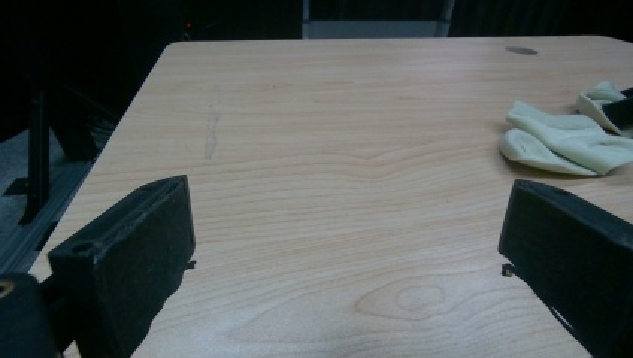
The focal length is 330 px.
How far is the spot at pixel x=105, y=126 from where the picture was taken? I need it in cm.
Approximately 130.3 cm.
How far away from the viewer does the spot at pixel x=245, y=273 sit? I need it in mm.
Approximately 162 mm.
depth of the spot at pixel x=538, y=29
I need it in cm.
Approximately 180.2 cm.
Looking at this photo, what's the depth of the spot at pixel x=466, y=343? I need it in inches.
Approximately 5.4 in.
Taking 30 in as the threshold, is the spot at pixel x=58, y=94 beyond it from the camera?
Yes.
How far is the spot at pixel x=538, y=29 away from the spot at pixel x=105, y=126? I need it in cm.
Approximately 224.7 cm.
